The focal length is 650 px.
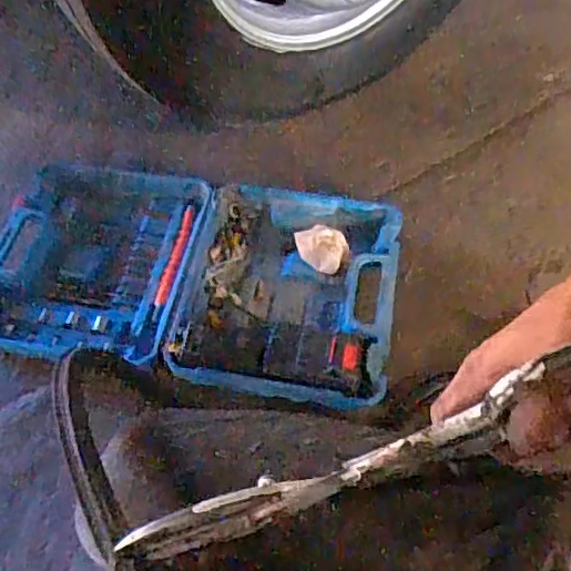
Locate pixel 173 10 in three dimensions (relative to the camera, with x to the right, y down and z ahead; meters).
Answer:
(-0.140, -0.342, 0.800)

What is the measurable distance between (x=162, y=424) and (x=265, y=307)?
0.594 feet

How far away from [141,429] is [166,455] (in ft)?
0.125

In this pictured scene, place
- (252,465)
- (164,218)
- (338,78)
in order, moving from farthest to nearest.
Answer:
(338,78) → (164,218) → (252,465)

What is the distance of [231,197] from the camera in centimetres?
85.2

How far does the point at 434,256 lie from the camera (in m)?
0.833

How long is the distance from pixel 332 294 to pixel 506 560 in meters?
0.436

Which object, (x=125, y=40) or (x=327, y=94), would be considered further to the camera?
(x=327, y=94)

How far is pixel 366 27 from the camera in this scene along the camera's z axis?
91.8 centimetres

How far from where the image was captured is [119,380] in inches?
27.30

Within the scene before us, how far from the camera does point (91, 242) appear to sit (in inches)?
32.27

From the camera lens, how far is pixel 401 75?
1035 millimetres

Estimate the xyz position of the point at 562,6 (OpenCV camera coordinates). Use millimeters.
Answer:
(529, -534, 1236)

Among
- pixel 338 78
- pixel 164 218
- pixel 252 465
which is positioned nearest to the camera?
pixel 252 465

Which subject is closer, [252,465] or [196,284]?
[252,465]

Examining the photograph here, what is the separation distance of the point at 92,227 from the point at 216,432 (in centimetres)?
32.0

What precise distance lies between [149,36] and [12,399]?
1.610 ft

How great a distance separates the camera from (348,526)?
15.94 inches

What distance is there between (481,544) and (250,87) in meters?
0.725

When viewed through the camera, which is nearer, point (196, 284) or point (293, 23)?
point (196, 284)

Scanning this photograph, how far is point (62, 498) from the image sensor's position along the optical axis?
665mm

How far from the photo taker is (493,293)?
2.683ft

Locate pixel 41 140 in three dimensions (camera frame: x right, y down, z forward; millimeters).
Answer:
(-363, -216, 955)
